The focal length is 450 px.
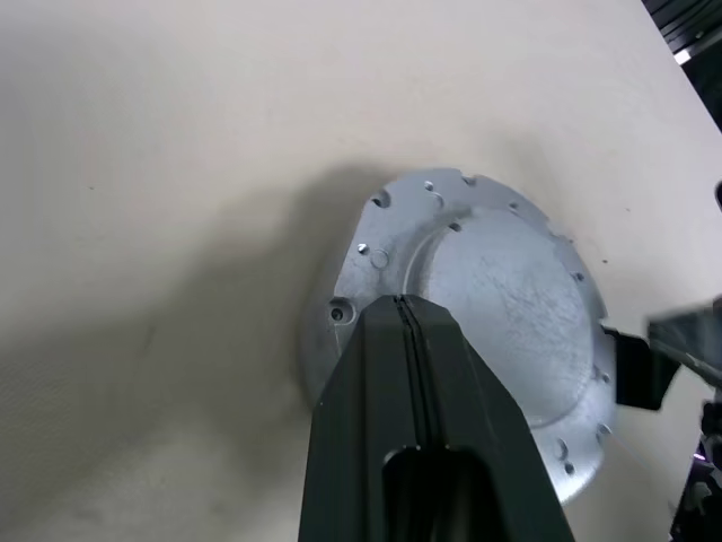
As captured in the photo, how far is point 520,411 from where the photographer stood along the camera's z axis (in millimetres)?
64

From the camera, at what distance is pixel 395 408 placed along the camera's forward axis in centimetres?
6.1

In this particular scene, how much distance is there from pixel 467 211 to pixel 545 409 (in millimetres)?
59

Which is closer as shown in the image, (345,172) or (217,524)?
(217,524)

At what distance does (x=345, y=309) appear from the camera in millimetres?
106

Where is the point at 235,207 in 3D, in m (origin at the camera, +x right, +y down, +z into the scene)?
(-0.036, -0.019, 0.127)

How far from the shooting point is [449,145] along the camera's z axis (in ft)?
0.62

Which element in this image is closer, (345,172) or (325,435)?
(325,435)

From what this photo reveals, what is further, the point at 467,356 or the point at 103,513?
the point at 103,513

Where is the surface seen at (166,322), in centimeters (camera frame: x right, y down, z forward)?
(-4.8, 1.2, 10.8)

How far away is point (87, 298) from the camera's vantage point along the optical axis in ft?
0.33

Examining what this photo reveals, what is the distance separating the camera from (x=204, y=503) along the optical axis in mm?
100

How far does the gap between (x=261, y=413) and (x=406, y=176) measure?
76mm

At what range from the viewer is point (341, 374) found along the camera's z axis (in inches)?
2.70

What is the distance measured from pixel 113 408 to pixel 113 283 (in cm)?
2.8

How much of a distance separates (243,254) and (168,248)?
20 mm

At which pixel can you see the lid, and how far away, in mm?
(496, 305), 119 mm

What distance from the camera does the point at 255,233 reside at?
12.8 centimetres
